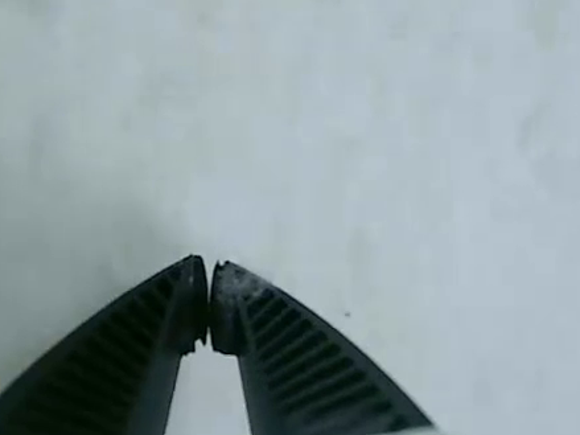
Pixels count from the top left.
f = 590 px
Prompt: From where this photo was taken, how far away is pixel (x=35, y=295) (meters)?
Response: I'd estimate 0.143 meters.

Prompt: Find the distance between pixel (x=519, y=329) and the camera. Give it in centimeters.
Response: Estimated at 18.3 centimeters.

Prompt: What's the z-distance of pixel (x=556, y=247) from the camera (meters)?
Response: 0.188 meters from the camera.

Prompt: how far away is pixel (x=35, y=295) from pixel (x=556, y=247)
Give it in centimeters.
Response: That's roughly 15.1 centimeters.

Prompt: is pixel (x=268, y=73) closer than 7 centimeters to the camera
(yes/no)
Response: no

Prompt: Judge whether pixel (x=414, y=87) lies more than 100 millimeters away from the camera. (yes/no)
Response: yes

